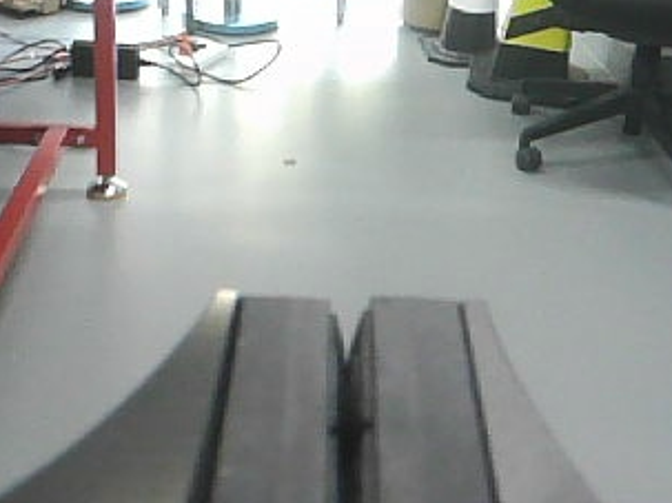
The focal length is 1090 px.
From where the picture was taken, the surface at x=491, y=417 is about 0.10m away.
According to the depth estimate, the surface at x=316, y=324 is 0.11m from the camera.
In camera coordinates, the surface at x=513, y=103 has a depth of 2.72m.
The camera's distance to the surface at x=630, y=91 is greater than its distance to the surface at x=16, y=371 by 0.80m.
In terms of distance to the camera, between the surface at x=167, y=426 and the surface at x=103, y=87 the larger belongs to the surface at x=103, y=87.
